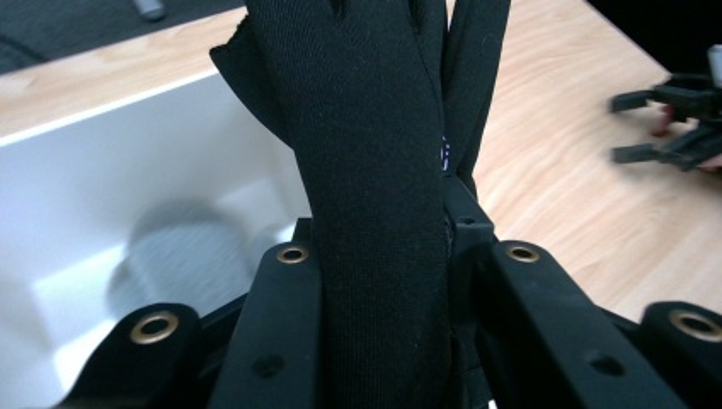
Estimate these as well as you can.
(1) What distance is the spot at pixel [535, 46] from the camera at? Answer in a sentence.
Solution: That's 51.4 cm.
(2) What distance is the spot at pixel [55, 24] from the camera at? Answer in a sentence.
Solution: That's 123.5 cm.
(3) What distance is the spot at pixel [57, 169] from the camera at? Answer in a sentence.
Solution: That's 21.0 cm.
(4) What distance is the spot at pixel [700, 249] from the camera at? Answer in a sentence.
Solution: That's 40.9 cm.
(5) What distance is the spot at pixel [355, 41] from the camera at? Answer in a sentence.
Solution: That's 7.2 cm.
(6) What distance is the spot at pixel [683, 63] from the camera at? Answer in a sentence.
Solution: That's 63.0 cm.
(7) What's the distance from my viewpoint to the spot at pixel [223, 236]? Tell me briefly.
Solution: Roughly 30.4 cm.
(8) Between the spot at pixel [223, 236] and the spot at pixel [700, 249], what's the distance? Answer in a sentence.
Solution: They're about 50.3 cm apart.
